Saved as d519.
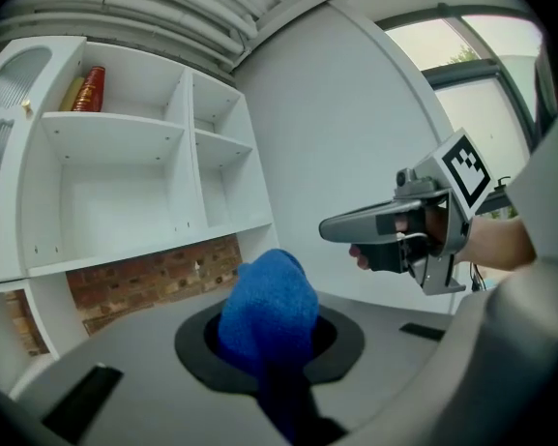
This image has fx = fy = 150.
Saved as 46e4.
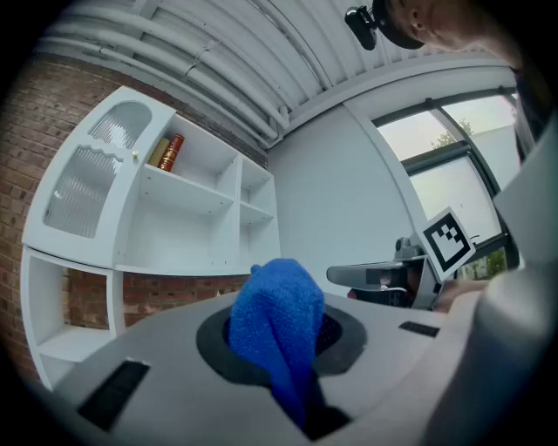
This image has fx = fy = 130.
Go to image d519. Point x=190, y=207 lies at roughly 34.2 centimetres from the camera.
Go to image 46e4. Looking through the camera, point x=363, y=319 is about 4.8 centimetres away.
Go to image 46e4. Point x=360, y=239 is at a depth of 75.0 centimetres.
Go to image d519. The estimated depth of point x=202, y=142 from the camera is 40.3 centimetres.
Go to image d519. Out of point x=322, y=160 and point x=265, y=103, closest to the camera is point x=322, y=160.
